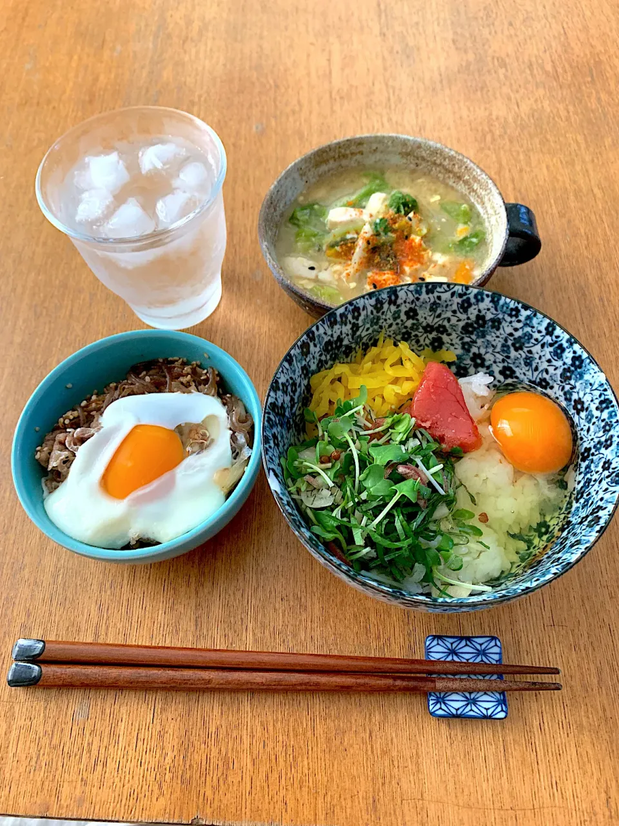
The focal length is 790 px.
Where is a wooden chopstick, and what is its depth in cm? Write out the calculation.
Location: (255, 682)
Endpoints: (11, 674), (560, 686)
Size in pixels = √((560 − 11)² + (686 − 674)²) = 549 px
Real size ≈ 22.1 cm
Depth = focal length × real size ÷ size in pixels = 790 × 22.1 ÷ 549 = 31.8 cm
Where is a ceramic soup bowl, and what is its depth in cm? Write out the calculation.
Location: (412, 157)
Endpoints: (268, 191), (533, 214)
Size in pixels = √((533 − 268)² + (214 − 191)²) = 266 px
Real size ≈ 13.5 cm
Depth = focal length × real size ÷ size in pixels = 790 × 13.5 ÷ 266 = 40.1 cm
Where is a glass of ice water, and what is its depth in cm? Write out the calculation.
Location: (144, 209)
Endpoints: (97, 115), (198, 321)
Size in pixels = √((198 − 97)² + (321 − 115)²) = 229 px
Real size ≈ 11.0 cm
Depth = focal length × real size ÷ size in pixels = 790 × 11.0 ÷ 229 = 37.9 cm
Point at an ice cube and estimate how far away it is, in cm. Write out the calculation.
Location: (129, 221)
Endpoints: (103, 229), (149, 215)
Size in pixels = √((149 − 103)² + (229 − 215)²) = 48 px
Real size ≈ 2.2 cm
Depth = focal length × real size ÷ size in pixels = 790 × 2.2 ÷ 48 = 36.2 cm
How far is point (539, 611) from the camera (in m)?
0.34
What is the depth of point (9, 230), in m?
0.44
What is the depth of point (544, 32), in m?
0.52
